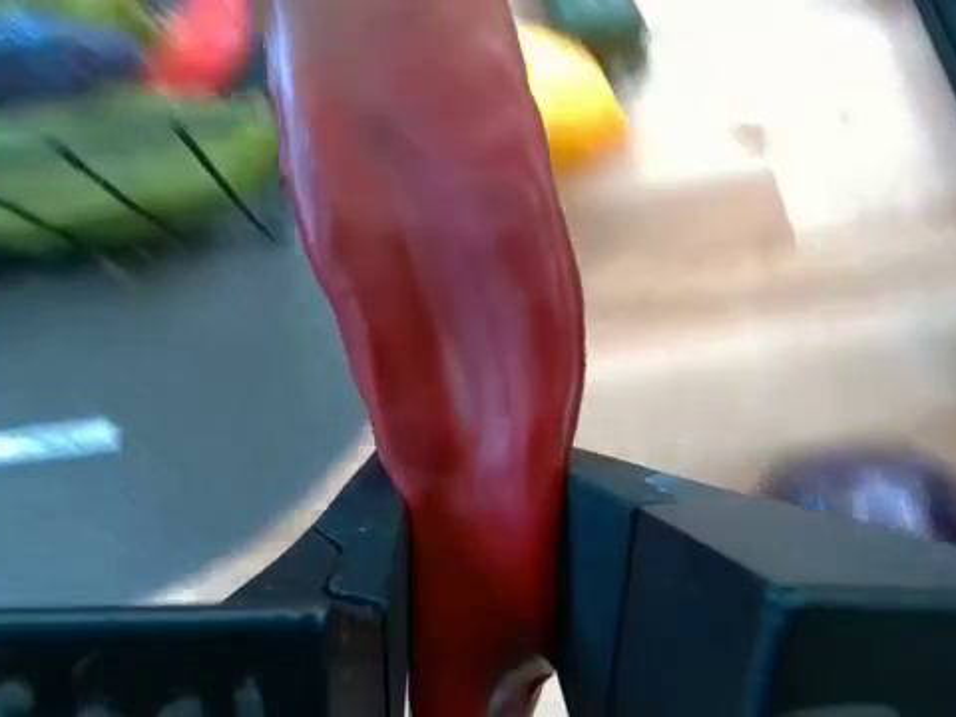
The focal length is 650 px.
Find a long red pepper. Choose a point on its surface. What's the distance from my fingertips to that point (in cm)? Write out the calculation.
Where the fingertips would meet: pixel (464, 470), depth ≈ 10.9 cm
Long red pepper: pixel (439, 299), depth ≈ 7.9 cm
Ahead = object depth - fingertip depth = 7.9 - 10.9 = -3.0 cm
Right of the fingertips ≈ -0.6 cm
Down from the fingertips ≈ -2.6 cm
Total distance = √(ahead² + right² + down²) = √((-3.0)² + (-0.6)² + (-2.6)²) = 4.0 cm
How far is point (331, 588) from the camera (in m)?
0.059
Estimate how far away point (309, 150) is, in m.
0.081
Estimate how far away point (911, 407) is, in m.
0.247
